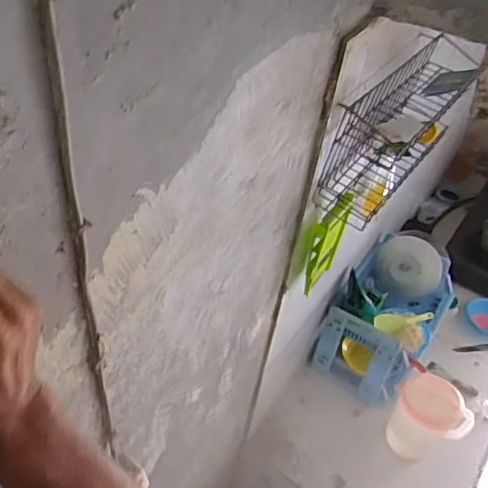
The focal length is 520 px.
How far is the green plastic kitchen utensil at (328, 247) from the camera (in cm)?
106.8
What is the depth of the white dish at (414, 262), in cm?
174.9
